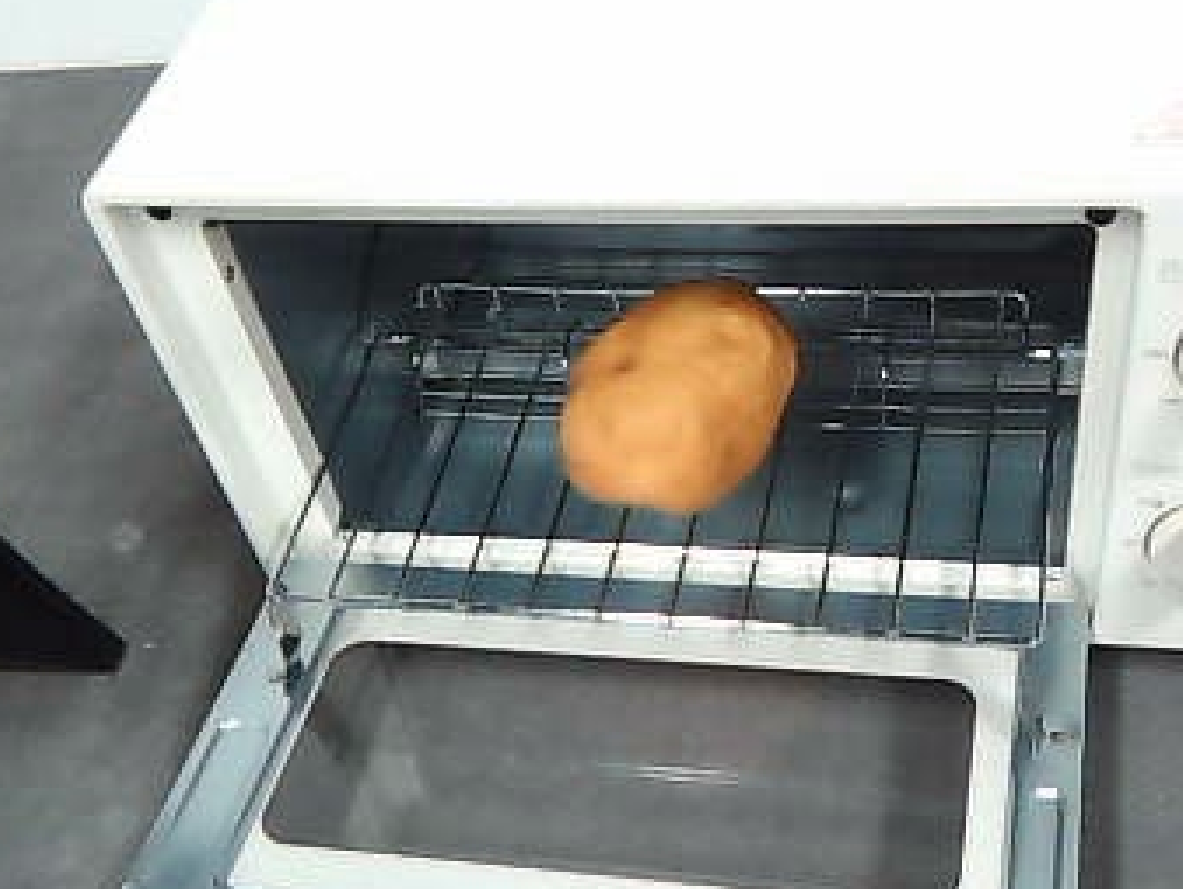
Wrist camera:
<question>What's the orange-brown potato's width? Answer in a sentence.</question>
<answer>I'd put it at 2.7 in.</answer>
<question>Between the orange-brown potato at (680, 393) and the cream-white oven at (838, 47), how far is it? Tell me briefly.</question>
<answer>Close to 4.2 in.</answer>
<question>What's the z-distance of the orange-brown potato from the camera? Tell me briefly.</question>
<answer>18.8 in.</answer>
